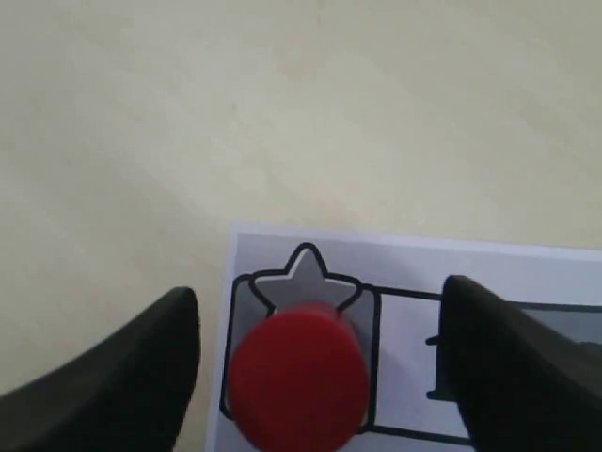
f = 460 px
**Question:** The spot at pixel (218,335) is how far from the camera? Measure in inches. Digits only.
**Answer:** 6.6

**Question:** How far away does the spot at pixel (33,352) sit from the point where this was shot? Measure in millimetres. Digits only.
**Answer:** 171

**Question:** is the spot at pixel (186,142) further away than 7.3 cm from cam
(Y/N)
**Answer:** Y.

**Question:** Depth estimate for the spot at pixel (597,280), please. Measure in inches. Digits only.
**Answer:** 6.3

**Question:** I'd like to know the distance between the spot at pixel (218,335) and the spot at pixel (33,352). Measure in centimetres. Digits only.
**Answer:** 6.9

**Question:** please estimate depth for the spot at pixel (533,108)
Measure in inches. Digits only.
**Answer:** 6.8

